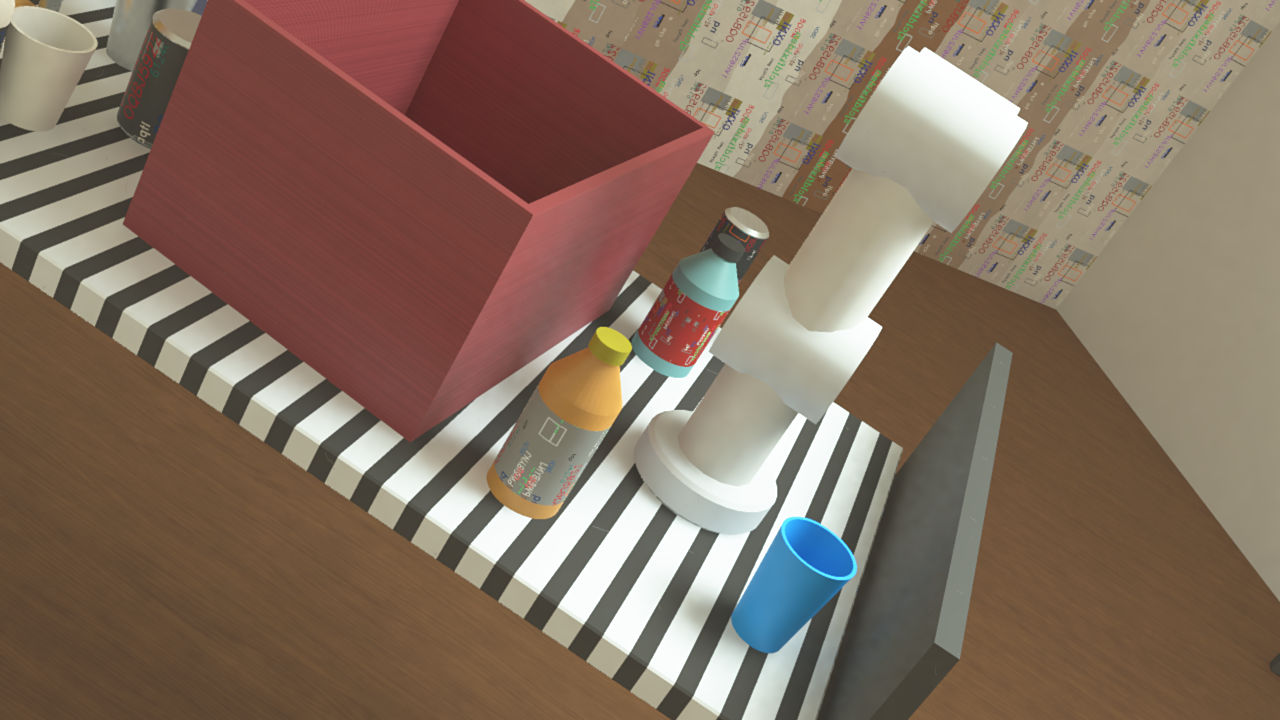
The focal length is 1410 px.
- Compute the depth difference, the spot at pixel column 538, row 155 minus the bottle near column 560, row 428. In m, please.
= 0.36
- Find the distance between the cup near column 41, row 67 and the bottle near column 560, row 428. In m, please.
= 0.52
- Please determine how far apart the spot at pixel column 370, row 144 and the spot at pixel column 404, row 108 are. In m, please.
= 0.43
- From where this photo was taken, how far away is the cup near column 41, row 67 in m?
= 1.15
